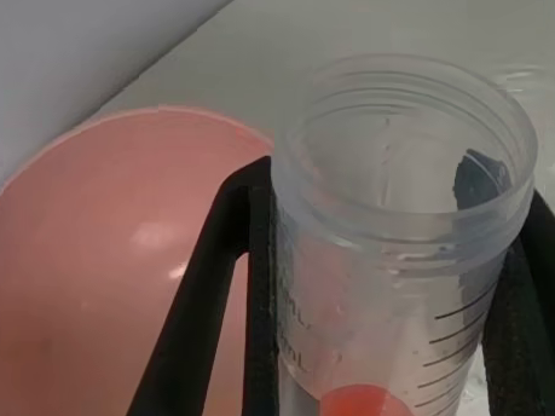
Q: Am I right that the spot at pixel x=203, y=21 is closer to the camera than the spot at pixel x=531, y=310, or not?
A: no
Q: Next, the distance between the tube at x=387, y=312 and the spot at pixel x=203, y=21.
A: ~332 mm
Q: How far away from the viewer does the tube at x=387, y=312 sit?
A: 102 mm, roughly.
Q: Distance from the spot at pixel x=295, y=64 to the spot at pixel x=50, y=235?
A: I get 143 mm.
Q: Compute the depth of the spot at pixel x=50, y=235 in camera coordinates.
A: Looks like 327 mm.
